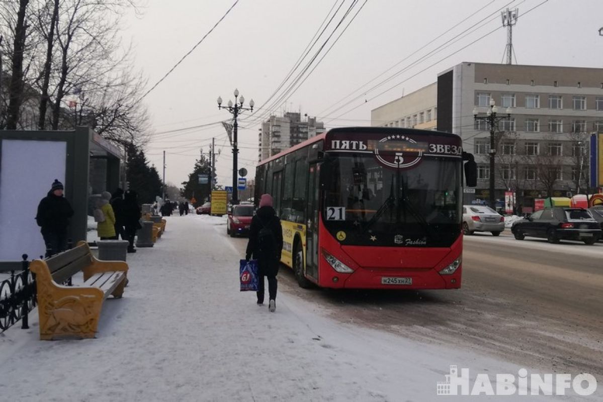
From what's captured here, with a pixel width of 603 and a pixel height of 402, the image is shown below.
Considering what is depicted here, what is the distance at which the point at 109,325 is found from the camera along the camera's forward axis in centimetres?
734

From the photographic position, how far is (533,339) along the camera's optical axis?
24.4 feet

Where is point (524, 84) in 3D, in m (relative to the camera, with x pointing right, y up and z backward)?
(28.78, 15.07, -73.50)

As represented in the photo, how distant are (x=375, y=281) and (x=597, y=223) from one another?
1950 cm

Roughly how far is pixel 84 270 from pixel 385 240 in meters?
5.06

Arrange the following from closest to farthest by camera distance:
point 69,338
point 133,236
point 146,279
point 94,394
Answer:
point 94,394, point 69,338, point 146,279, point 133,236

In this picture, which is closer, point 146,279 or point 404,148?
point 404,148

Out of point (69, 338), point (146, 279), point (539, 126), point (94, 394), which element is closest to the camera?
point (94, 394)

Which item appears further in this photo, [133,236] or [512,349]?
[133,236]

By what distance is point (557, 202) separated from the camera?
50.6 meters

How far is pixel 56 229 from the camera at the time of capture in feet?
36.0

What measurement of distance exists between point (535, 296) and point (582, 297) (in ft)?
2.73

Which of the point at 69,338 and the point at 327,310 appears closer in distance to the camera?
the point at 69,338

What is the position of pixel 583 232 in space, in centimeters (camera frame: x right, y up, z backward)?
(1221, -138, -2469)

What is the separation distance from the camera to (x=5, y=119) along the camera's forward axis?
1836 centimetres

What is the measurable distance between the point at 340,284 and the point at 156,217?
1718 centimetres

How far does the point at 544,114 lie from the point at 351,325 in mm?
74068

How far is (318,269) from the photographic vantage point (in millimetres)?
9852

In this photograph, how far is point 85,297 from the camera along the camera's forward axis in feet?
21.8

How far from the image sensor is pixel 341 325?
26.1 ft

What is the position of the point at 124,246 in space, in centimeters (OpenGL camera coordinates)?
(-354, -91, -1145)

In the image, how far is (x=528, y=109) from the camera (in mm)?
73812

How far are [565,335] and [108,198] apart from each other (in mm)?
10826
